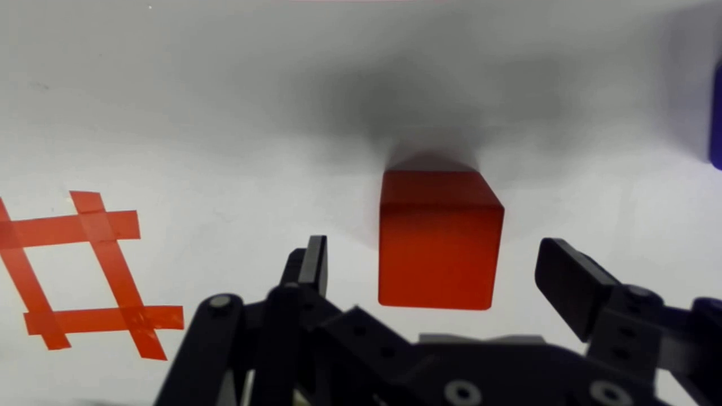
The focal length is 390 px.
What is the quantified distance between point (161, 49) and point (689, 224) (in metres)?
0.282

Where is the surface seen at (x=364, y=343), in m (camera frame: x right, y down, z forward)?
(0.002, 0.032, 0.086)

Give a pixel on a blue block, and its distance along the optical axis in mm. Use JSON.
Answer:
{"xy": [717, 118], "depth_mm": 176}

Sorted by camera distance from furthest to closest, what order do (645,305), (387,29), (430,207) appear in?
1. (387,29)
2. (430,207)
3. (645,305)

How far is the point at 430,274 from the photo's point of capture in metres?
0.165

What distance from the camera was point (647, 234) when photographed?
0.203m

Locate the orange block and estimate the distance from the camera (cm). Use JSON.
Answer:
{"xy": [440, 256], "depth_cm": 16.2}

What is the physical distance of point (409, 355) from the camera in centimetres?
8.2

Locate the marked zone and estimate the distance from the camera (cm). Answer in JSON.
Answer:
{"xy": [79, 276], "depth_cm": 24.6}

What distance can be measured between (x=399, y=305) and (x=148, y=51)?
0.173m

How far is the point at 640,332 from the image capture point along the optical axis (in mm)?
91

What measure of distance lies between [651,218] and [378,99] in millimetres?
154

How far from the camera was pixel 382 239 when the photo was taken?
0.161 metres

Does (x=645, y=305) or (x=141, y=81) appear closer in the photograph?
(x=645, y=305)

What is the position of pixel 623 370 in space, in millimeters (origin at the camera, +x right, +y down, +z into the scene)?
(55, 35, 80)

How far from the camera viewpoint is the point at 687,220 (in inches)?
7.81

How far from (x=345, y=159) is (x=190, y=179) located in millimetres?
88

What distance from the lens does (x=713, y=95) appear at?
17.6cm

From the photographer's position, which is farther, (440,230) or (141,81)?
(141,81)

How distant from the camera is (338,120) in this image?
19.6cm
